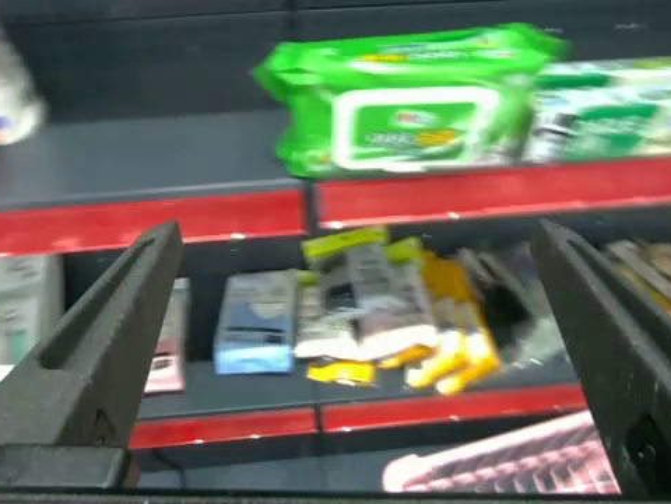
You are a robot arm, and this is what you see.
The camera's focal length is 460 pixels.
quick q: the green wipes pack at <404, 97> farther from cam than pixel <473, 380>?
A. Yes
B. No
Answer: B
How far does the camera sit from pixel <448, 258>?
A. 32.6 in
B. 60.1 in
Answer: A
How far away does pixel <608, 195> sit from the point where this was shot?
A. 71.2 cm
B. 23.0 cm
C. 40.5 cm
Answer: C
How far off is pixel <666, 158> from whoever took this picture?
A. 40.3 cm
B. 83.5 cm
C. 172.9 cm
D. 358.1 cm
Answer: A
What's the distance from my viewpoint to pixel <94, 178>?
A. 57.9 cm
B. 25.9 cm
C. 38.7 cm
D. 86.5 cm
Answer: C
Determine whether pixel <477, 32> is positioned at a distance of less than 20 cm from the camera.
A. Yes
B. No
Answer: B
